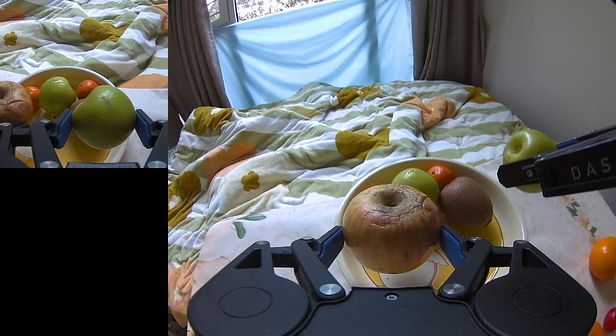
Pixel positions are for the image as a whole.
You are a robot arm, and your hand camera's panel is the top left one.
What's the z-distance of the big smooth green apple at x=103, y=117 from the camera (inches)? 4.4 inches
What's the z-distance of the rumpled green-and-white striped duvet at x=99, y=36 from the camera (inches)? 24.1 inches
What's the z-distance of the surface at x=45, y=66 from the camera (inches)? 22.6 inches
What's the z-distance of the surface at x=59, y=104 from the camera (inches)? 9.6 inches
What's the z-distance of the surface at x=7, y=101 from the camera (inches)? 6.3 inches
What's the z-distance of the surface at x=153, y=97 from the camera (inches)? 11.2 inches
